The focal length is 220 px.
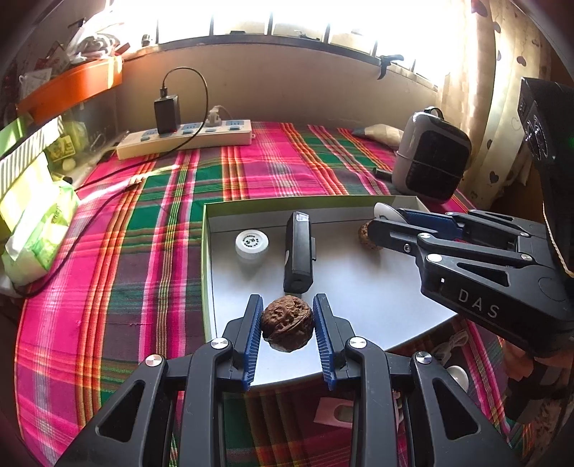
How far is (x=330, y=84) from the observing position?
17.49 inches

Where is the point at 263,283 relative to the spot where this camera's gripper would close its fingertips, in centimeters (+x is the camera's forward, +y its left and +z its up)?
(4.1, 1.9, 0.4)

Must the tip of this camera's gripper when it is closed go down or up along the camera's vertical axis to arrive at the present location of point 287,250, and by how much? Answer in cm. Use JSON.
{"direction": "up", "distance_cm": 3.0}

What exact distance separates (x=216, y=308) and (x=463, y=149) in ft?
1.186

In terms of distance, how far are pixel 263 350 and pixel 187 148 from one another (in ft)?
1.094

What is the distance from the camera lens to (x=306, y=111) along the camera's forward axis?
0.490 m

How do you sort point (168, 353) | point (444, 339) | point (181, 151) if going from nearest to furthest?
point (168, 353)
point (444, 339)
point (181, 151)

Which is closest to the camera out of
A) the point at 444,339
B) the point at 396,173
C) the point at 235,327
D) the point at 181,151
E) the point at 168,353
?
the point at 235,327

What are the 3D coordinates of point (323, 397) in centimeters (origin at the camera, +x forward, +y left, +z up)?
(11.9, -2.4, -10.1)

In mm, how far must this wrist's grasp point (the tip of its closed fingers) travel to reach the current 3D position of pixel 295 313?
28

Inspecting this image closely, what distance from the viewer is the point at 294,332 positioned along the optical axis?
0.100m

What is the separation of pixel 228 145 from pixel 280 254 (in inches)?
9.66

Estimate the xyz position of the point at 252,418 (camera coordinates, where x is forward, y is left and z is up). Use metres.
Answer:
(0.105, 0.022, -0.109)

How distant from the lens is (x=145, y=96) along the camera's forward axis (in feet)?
1.192

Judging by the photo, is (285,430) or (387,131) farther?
(387,131)

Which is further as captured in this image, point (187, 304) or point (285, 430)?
point (187, 304)

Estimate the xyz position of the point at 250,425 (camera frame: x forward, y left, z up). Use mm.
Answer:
(102, 23, -113)

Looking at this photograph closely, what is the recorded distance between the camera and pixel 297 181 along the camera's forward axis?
0.281 m

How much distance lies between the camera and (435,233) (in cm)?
10.5

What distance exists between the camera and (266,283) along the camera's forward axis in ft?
0.564

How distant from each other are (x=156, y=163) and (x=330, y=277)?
0.304 metres

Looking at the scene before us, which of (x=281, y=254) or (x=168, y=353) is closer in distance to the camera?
(x=168, y=353)

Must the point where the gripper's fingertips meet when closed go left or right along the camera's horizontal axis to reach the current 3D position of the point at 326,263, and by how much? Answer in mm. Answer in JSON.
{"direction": "right", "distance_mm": 35}

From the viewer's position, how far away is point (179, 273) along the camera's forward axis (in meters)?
0.170

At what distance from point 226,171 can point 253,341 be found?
0.805 ft

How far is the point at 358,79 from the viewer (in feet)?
1.425

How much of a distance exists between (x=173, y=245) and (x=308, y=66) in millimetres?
507
